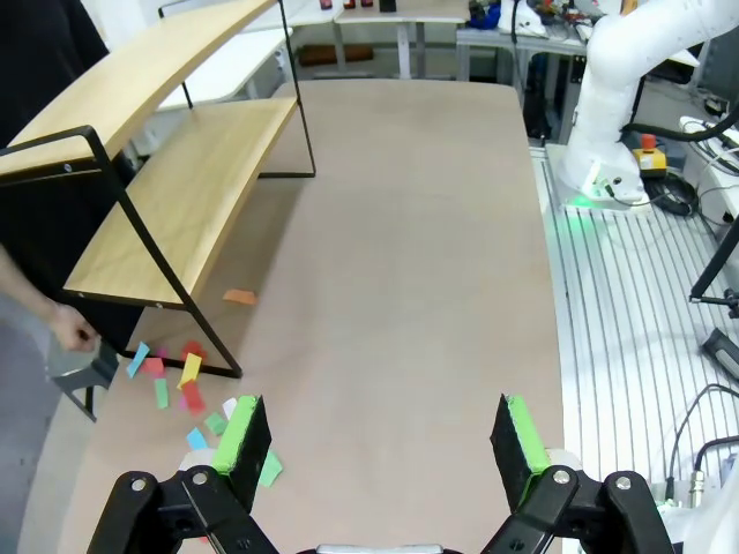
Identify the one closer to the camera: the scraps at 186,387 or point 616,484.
point 616,484
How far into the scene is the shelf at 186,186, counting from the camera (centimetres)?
49.5
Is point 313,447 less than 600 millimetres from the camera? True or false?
True.
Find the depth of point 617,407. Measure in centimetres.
56.9
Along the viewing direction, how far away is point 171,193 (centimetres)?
48.9
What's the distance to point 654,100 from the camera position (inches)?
103.2
